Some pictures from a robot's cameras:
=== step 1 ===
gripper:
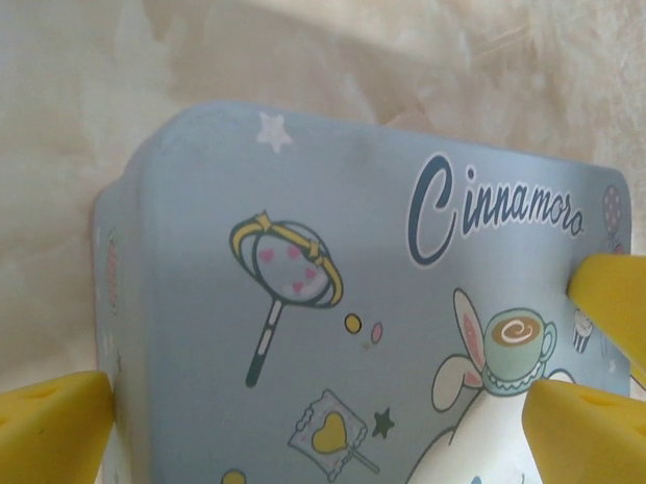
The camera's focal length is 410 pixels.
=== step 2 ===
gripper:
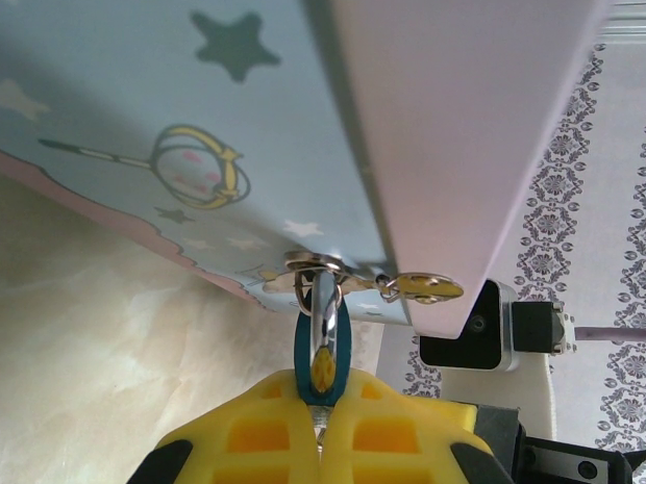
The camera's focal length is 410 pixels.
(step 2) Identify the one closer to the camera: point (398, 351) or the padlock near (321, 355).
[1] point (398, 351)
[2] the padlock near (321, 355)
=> [2]
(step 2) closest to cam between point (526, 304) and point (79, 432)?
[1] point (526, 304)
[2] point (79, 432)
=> [2]
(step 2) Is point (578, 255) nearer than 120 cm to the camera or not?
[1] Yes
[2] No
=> [1]
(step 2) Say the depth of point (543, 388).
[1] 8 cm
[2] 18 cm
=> [2]
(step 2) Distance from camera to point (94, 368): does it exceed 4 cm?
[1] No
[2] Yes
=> [2]
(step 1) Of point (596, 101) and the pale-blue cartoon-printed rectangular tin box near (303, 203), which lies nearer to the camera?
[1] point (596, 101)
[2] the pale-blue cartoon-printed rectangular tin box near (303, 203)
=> [2]
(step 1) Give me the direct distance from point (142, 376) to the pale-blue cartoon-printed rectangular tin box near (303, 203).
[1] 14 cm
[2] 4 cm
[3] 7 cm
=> [2]
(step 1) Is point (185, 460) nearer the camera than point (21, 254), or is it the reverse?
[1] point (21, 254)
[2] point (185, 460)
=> [2]
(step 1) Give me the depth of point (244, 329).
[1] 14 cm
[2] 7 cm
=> [2]
